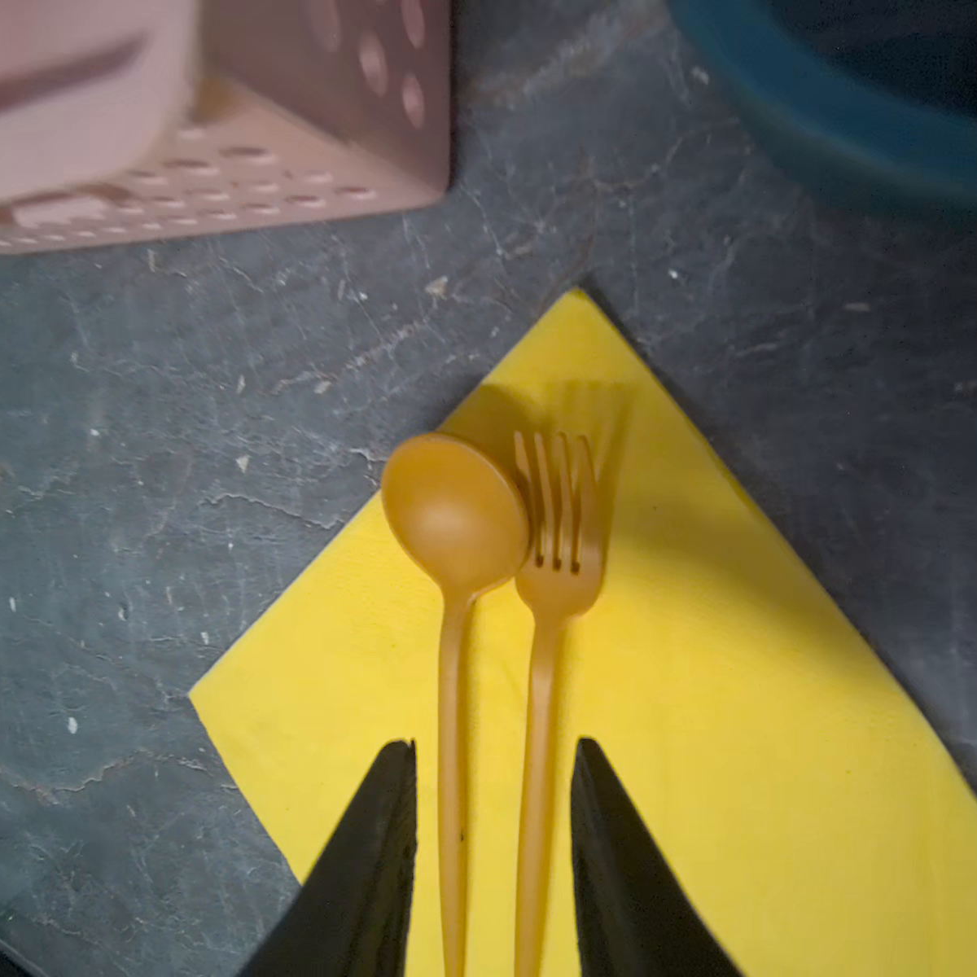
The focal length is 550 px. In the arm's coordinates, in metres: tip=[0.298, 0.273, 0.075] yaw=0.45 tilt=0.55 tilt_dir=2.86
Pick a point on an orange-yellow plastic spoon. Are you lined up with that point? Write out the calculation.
Orange-yellow plastic spoon: pixel (454, 515)
Going straight down, the gripper lands at: (571, 649)
Gap right in the image ≈ -0.027 m
Gap up in the image ≈ 0.034 m
Image right, in the arm's axes = (cos(yaw), sin(yaw)) = (cos(0.45), sin(0.45)) = (0.900, 0.435)
Image up, in the arm's axes = (-sin(yaw), cos(yaw)) = (-0.435, 0.900)
Move = gap right × image right + gap up × image up = -0.027 × (0.900, 0.435) + 0.034 × (-0.435, 0.900) = (-0.039, 0.019) m
Goal = tip + move = (0.298, 0.273) + (-0.039, 0.019) = (0.259, 0.292) m
Distance to move = √((-0.039)² + 0.019²) = 0.043 m
Lined up (within 0.02 m)? 0.043 ≥ 0.02, so no
